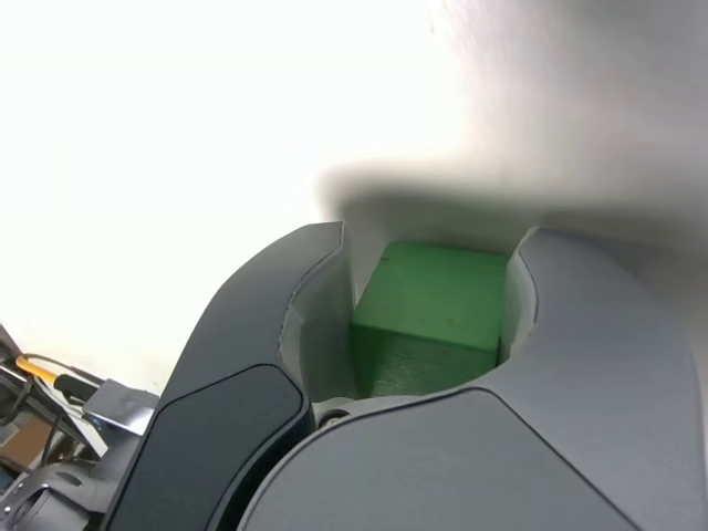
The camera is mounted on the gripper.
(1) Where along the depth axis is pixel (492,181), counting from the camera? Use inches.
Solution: That's 4.9 in.
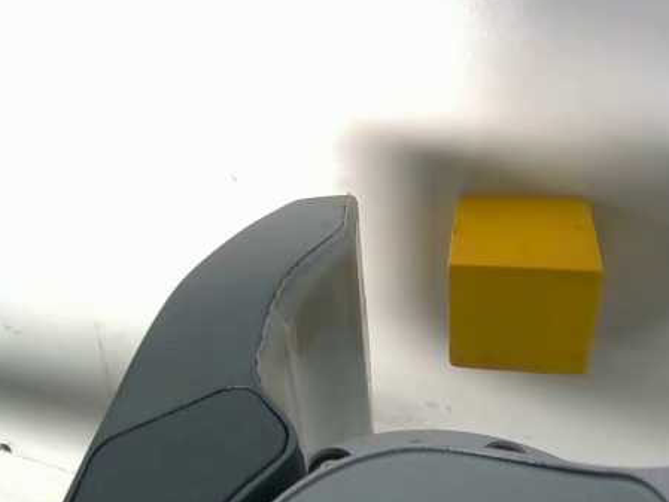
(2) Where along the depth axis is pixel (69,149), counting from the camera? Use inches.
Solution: That's 8.7 in.
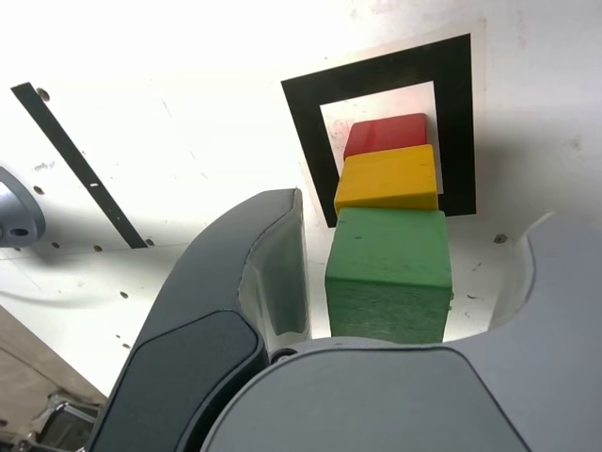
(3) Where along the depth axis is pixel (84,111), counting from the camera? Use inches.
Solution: That's 9.9 in.
